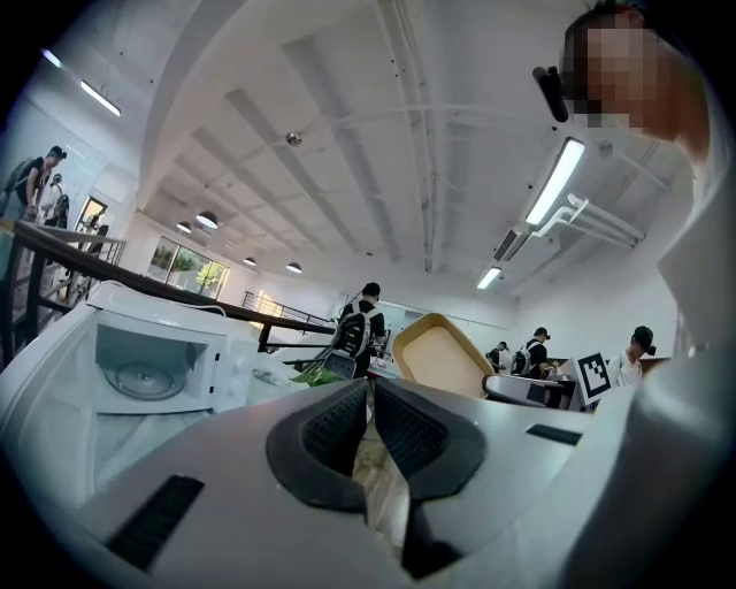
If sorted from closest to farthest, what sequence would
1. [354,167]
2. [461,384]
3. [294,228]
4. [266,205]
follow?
[461,384]
[354,167]
[266,205]
[294,228]

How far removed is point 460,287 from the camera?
5.045m

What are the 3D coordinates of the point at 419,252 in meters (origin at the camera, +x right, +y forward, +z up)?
(1.444, 4.986, 1.211)

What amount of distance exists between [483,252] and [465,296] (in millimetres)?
1717

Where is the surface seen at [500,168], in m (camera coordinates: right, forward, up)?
(1.753, 1.706, 1.682)

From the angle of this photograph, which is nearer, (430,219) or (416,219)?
(430,219)

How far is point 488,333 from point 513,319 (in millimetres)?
920

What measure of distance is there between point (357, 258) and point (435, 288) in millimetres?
2926

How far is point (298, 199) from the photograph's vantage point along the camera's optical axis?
13.248 feet

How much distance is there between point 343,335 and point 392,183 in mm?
2768

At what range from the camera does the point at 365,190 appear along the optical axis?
10.048ft

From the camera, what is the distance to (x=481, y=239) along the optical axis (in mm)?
3255

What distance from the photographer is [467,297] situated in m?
4.927

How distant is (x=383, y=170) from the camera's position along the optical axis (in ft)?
8.616

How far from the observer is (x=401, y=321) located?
552.9 cm

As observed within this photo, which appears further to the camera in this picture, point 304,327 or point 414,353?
point 304,327

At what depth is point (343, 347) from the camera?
5.523 ft

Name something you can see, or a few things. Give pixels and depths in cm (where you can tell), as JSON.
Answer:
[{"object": "container", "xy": [443, 358], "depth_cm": 26.2}, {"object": "microwave", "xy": [151, 369]}]
